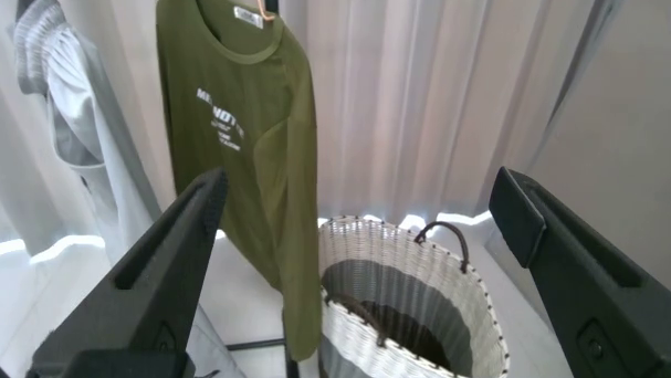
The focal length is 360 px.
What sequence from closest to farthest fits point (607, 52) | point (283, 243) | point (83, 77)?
point (83, 77)
point (283, 243)
point (607, 52)

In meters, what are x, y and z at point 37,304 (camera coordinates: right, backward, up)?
(-1.020, -1.199, -0.396)

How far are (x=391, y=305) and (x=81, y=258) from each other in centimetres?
120.6

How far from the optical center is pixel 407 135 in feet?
4.697

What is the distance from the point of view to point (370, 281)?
1.082 meters

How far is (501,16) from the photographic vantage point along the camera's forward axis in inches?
48.77

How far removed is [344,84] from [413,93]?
267 millimetres

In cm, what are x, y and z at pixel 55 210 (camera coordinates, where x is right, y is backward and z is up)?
(-112.7, -141.6, -8.7)

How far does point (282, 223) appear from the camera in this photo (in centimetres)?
56.7

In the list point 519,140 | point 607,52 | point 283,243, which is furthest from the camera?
point 519,140

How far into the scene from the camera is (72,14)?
101.6 cm

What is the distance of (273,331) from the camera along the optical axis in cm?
117.3

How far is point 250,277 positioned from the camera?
134.9 cm

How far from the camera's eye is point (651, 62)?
1.000m

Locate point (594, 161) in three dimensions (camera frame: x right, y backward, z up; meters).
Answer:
(0.850, -1.157, 0.089)

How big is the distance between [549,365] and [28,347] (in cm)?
162.6

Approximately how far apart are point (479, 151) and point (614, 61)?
57.5cm

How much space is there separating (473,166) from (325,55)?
2.792 ft

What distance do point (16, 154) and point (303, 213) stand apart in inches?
51.40

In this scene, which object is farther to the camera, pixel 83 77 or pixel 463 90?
pixel 463 90

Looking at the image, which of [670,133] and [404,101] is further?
[404,101]

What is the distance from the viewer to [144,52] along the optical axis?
1.115 metres

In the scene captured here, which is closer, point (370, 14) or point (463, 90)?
point (370, 14)
